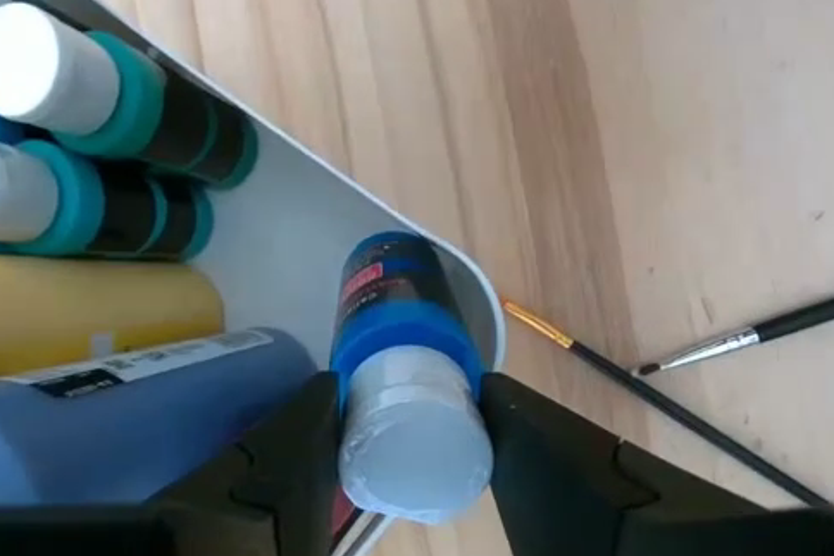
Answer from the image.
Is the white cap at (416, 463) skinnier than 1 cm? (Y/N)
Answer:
N
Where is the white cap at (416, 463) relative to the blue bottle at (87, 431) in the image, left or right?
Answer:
right
